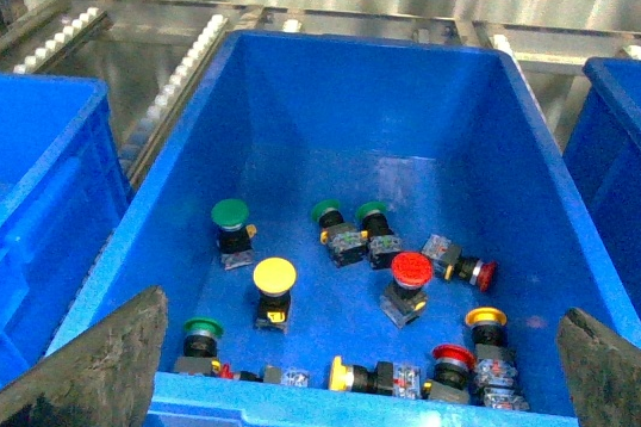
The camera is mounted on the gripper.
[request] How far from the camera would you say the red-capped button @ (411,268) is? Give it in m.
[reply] 0.455 m.
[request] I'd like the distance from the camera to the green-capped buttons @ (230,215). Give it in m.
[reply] 0.511 m.
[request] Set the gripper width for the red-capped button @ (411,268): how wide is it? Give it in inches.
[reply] 1.6 in.
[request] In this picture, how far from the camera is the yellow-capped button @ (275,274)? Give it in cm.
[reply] 45.3 cm.
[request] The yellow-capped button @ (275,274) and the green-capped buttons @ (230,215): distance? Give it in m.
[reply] 0.097 m.
